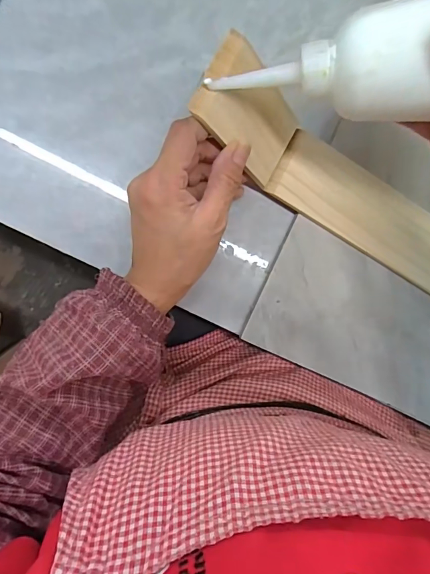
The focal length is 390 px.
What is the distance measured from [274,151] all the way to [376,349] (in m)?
0.192

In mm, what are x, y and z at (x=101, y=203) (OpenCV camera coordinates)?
(-87, -64, 301)

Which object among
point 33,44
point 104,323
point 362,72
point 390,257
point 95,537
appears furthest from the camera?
point 390,257

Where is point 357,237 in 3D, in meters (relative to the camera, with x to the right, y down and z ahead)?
(0.120, -0.042, 0.330)

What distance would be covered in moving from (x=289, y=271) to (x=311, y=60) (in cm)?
15.8

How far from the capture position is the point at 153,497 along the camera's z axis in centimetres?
18.3

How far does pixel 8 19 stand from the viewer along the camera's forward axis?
27.9cm

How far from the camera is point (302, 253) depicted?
325mm

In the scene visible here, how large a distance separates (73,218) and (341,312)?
0.764 ft

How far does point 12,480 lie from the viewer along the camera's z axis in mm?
235

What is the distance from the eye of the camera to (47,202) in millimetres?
296

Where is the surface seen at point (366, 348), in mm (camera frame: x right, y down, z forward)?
(132, 54, 344)

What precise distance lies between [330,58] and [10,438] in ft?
0.930

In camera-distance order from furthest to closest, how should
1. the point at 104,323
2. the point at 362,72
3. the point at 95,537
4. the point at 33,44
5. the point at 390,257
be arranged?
the point at 390,257 → the point at 33,44 → the point at 104,323 → the point at 362,72 → the point at 95,537

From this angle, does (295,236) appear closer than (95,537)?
No

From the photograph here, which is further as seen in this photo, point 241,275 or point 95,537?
point 241,275

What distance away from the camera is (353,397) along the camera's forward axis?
0.378 meters

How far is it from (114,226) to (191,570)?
0.229m

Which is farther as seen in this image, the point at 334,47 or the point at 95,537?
the point at 334,47

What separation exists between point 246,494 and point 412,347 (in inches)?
9.53

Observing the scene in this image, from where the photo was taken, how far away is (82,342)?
24.0 centimetres

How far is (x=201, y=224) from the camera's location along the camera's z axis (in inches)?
10.04

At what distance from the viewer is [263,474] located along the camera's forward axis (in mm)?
189
